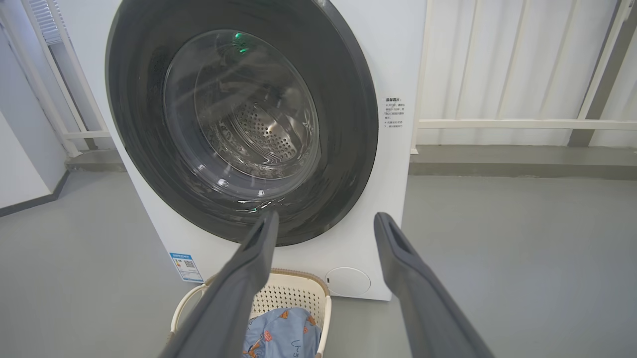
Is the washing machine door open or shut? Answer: Shut
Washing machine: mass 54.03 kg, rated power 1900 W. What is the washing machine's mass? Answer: 54.03 kg
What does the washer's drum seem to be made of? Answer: The drum seems to be made of shiny metal.
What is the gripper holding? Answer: Nothing
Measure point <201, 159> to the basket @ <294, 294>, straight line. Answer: 35.3 cm
